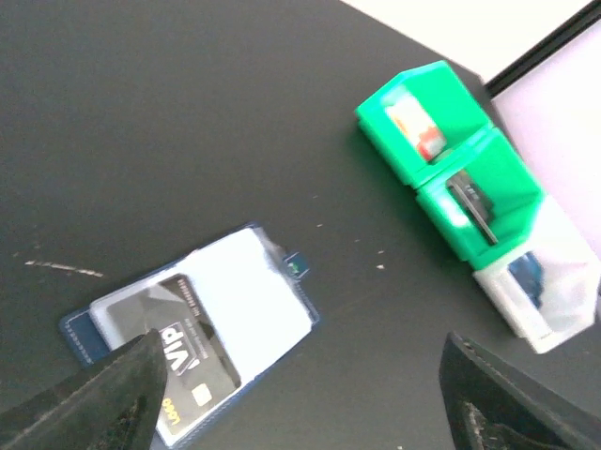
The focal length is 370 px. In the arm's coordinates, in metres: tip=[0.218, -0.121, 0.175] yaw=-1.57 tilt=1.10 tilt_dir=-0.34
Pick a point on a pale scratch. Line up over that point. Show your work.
Pale scratch: at (69, 269)
Spot straight below the gripper: (149, 407)
Offset right in the picture ~ -0.063 m
Offset up in the picture ~ 0.072 m
Picture right, in the arm's axes = (cos(yaw), sin(yaw)) = (cos(-1.57), sin(-1.57)) = (0.001, -1.000)
Picture up, in the arm's axes = (-sin(yaw), cos(yaw)) = (1.000, 0.001)
Move = offset right * picture right + offset up * picture up = -0.063 * (0.001, -1.000) + 0.072 * (1.000, 0.001) = (0.072, 0.063) m
Goal = tip + move = (0.218, -0.121) + (0.072, 0.063) = (0.290, -0.058) m
Length of the move = sqrt(0.072**2 + 0.063**2) = 0.096 m
Already lined up (within 0.02 m)? 0.096 >= 0.02, so no
